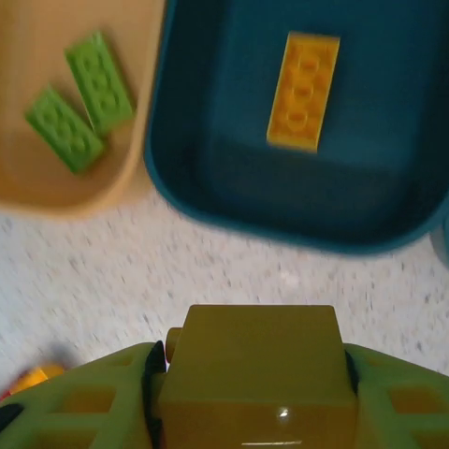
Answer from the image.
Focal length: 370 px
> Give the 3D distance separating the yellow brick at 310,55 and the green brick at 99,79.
That's roughly 14.7 centimeters.
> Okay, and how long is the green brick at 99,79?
Best guess, 6.5 centimeters.
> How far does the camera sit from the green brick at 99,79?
I'd estimate 25.8 centimeters.
